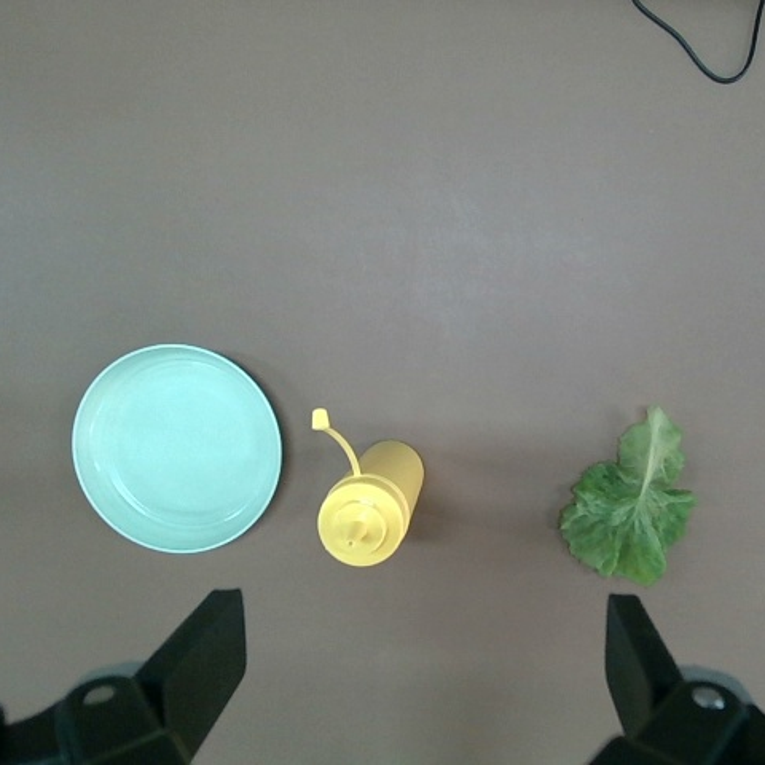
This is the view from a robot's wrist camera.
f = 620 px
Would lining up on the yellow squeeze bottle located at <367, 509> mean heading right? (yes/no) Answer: no
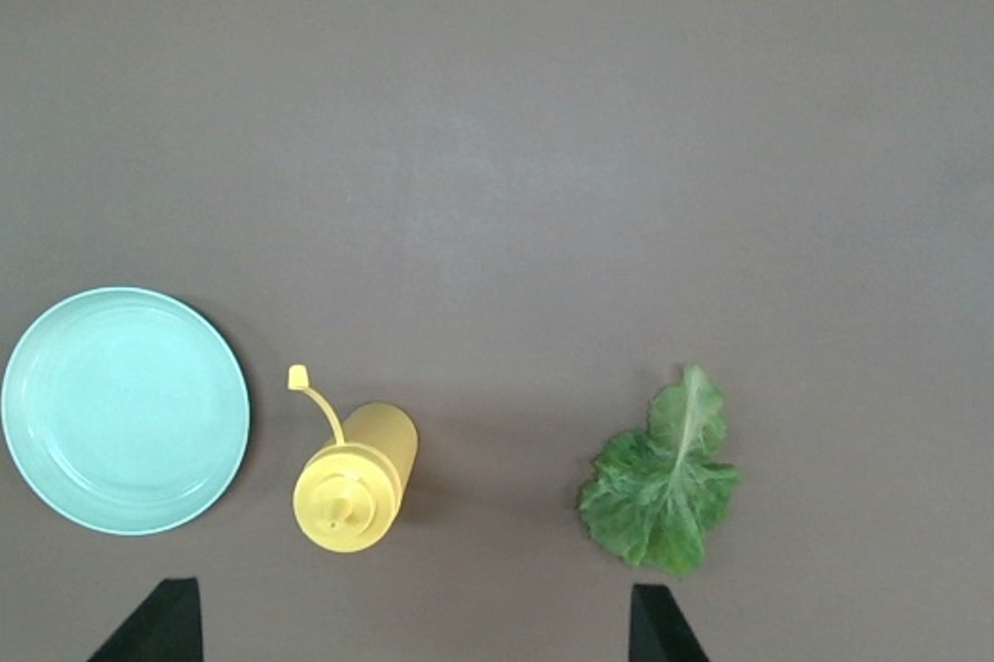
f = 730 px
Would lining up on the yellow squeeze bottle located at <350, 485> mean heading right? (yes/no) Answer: no
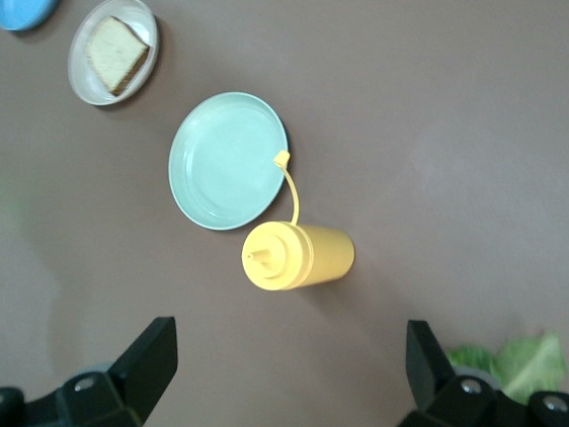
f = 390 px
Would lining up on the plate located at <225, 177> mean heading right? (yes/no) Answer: no
